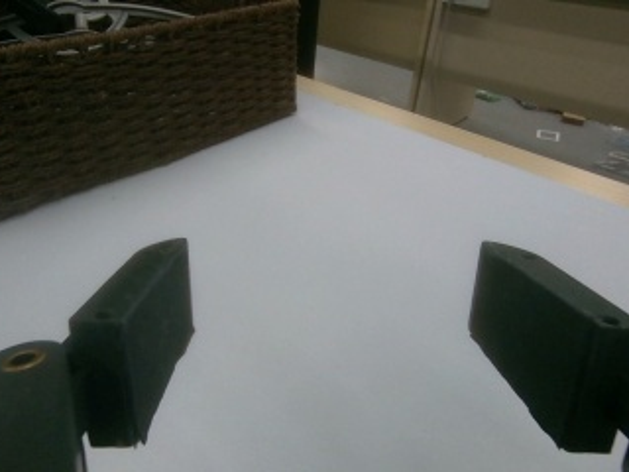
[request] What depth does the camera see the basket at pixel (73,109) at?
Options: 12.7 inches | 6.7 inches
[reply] 12.7 inches
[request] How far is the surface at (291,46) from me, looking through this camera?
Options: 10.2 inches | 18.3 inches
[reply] 18.3 inches
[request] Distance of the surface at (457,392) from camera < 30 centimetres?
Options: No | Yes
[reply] Yes
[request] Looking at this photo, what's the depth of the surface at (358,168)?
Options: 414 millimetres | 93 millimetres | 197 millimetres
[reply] 414 millimetres
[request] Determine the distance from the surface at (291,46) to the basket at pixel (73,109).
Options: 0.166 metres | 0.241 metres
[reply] 0.241 metres
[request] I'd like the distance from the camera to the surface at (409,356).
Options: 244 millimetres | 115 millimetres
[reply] 244 millimetres
